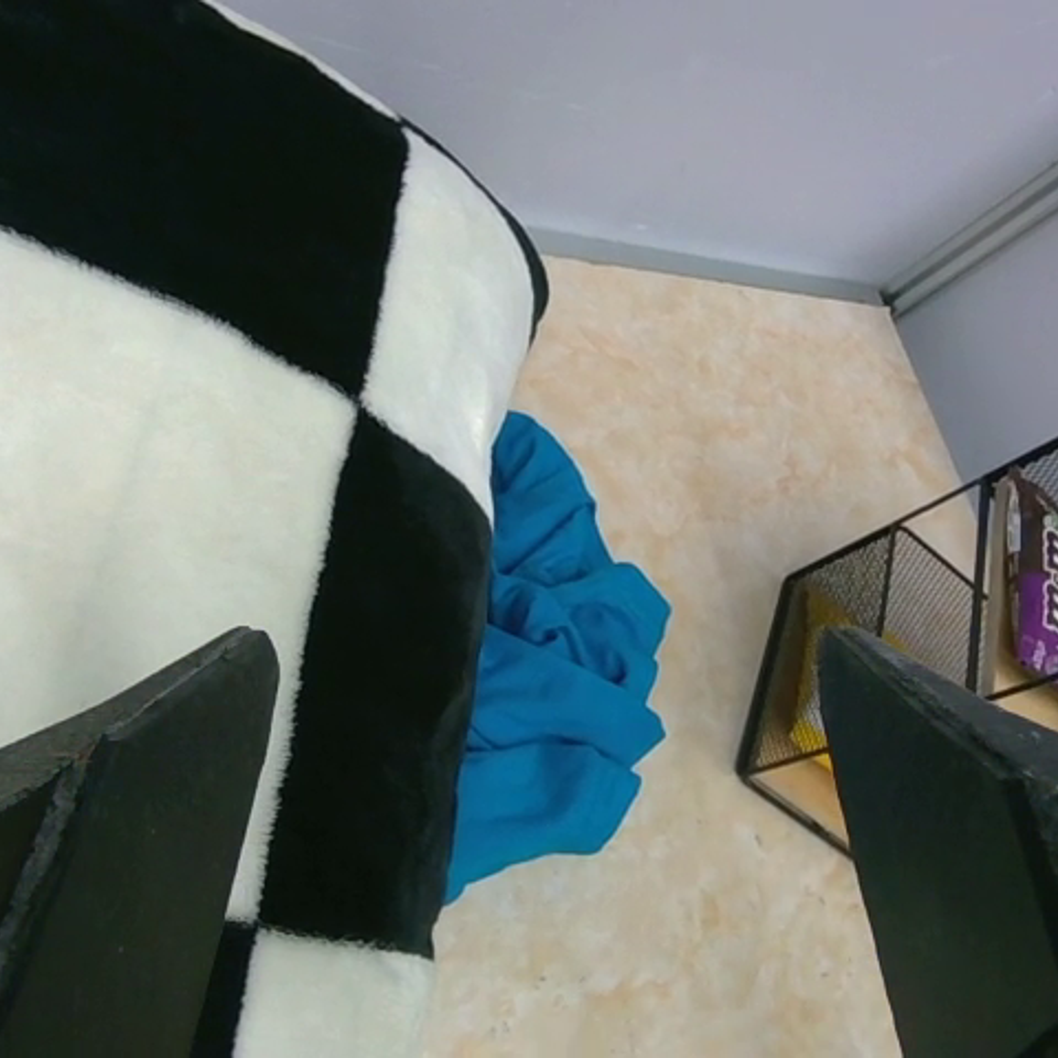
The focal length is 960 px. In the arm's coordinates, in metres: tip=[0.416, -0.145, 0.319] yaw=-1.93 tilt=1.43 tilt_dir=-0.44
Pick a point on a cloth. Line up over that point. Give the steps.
Cloth: at (565, 726)
Where the gripper would land: (297, 813)
Error right in the picture ≈ 0.163 m
Error up in the picture ≈ 0.090 m
Picture right, in the arm's axes = (cos(yaw), sin(yaw)) = (cos(-1.93), sin(-1.93)) = (-0.352, -0.936)
Picture up, in the arm's axes = (-sin(yaw), cos(yaw)) = (0.936, -0.352)
Move = error right × picture right + error up × picture up = 0.163 × (-0.352, -0.936) + 0.090 × (0.936, -0.352) = (0.027, -0.184) m
New position = tip + move = (0.416, -0.145) + (0.027, -0.184) = (0.443, -0.329) m
Distance to move = √(0.027² + (-0.184)²) = 0.186 m
Lined up to begin with (within 0.02 m)? 0.186 ≥ 0.02, so no
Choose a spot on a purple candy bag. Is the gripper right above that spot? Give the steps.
Purple candy bag: at (1052, 638)
Where the gripper would land: (297, 813)
Error right in the picture ≈ 0.354 m
Error up in the picture ≈ 0.129 m
Picture right, in the arm's axes = (cos(yaw), sin(yaw)) = (cos(-1.93), sin(-1.93)) = (-0.352, -0.936)
Picture up, in the arm's axes = (-sin(yaw), cos(yaw)) = (0.936, -0.352)
Move = error right × picture right + error up × picture up = 0.354 × (-0.352, -0.936) + 0.129 × (0.936, -0.352) = (-0.004, -0.377) m
New position = tip + move = (0.416, -0.145) + (-0.004, -0.377) = (0.412, -0.522) m
Distance to move = √((-0.004)² + (-0.377)²) = 0.377 m
Lined up (within 0.02 m)? 0.377 ≥ 0.02, so no
